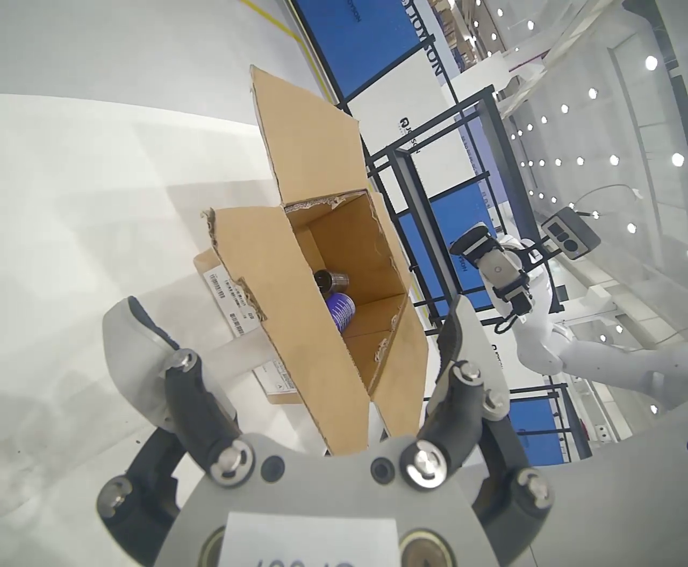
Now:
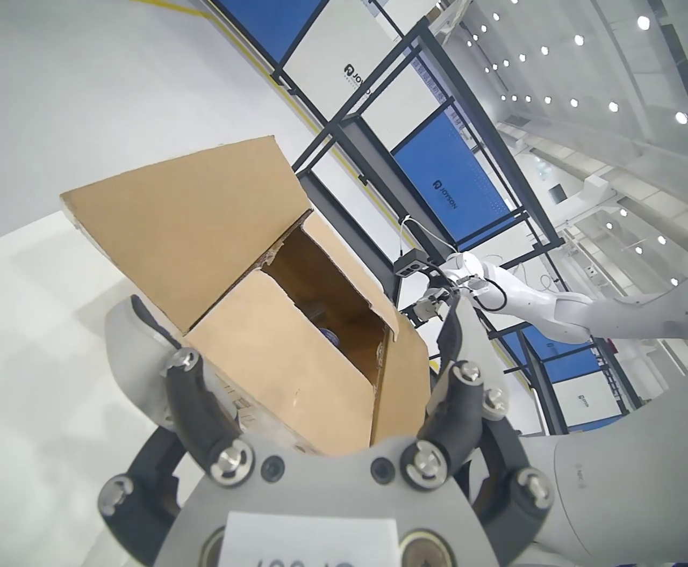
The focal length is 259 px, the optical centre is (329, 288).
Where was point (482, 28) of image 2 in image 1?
[529, 126]
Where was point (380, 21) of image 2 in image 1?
[443, 90]
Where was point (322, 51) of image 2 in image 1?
[386, 101]
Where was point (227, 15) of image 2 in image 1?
[315, 45]
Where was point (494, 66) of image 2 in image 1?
[530, 163]
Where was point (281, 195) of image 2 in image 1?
[352, 165]
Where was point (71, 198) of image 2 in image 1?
[250, 66]
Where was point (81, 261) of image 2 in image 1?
[178, 153]
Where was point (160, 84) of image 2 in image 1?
[243, 77]
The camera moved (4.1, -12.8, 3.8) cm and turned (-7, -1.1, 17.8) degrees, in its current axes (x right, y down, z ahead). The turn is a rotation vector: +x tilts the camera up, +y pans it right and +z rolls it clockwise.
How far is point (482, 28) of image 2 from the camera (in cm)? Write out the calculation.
In image 1: (529, 126)
Lens distortion: too large to triangulate
Estimated depth ≈ 405.7 cm
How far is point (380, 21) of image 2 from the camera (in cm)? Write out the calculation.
In image 1: (443, 90)
Lens distortion: too large to triangulate
Estimated depth ≈ 210.6 cm
